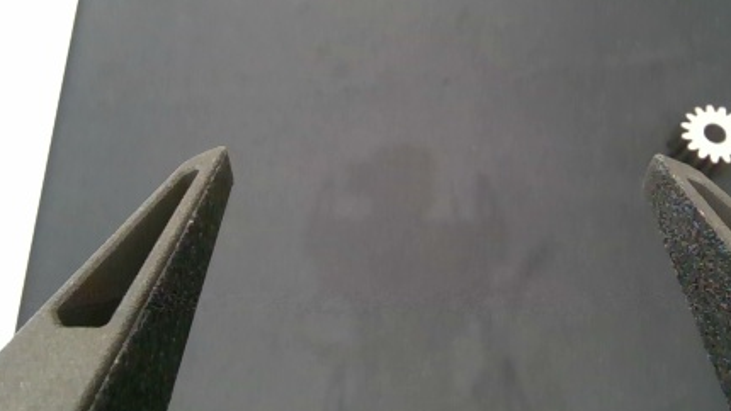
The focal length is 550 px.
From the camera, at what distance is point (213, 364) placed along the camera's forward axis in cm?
35.3

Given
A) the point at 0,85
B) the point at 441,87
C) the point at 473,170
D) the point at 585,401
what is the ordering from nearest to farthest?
the point at 585,401 < the point at 473,170 < the point at 441,87 < the point at 0,85

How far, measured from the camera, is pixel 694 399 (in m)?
0.32

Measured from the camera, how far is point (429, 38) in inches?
16.66

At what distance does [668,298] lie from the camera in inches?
13.41

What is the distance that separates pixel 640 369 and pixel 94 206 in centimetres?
37.6

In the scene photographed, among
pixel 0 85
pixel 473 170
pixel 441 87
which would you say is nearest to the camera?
pixel 473 170

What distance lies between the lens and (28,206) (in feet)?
1.32

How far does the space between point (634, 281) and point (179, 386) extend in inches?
11.59

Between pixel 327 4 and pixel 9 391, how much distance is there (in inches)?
16.36

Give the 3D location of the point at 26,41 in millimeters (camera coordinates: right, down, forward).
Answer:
(-275, -134, 454)

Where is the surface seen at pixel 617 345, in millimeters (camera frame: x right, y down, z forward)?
(156, 86, 334)

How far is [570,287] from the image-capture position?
34.8 centimetres

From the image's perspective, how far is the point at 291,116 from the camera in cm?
40.9

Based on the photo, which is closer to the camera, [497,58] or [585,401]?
[585,401]

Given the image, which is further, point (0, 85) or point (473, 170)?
point (0, 85)

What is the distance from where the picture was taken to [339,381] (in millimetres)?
343

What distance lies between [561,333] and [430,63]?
21.5 centimetres

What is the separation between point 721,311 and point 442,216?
279 mm

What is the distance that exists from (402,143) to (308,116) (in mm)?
73

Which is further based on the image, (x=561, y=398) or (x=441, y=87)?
(x=441, y=87)

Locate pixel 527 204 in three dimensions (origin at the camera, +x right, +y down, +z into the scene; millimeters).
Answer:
(111, -1, 370)

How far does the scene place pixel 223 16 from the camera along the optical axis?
0.45 meters
